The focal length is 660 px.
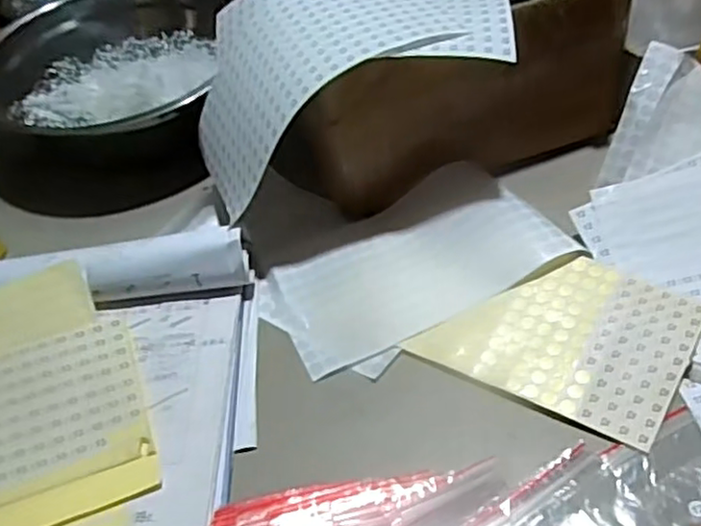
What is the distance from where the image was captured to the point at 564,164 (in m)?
0.559

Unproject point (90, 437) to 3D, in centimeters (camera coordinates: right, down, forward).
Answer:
(-16.1, 11.2, 41.5)

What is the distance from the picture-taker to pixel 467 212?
50.5cm

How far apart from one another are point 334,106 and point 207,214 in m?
0.151

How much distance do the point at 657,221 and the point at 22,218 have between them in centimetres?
50.2

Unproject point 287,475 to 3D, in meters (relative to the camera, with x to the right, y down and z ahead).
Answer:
(-0.038, 0.132, 0.393)

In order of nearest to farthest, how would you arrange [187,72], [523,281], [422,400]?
[422,400], [523,281], [187,72]

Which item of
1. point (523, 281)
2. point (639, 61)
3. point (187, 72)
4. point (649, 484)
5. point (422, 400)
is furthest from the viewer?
point (187, 72)

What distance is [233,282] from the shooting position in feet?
1.572

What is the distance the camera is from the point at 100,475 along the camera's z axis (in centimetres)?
39.9

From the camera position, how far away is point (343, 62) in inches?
17.75

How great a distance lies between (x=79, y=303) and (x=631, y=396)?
375 mm

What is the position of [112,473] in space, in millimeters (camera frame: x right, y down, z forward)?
(-144, 131, 399)

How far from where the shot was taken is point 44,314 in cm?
47.1

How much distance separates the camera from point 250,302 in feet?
1.598

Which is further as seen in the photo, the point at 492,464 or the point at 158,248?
the point at 158,248

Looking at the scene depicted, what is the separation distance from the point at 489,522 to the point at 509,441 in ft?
0.185

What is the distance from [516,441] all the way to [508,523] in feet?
0.180

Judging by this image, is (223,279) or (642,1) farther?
(642,1)

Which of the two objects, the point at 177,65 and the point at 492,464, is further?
the point at 177,65

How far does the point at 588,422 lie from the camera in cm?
38.0

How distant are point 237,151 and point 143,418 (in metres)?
0.202

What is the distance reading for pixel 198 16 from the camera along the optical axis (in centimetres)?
66.9
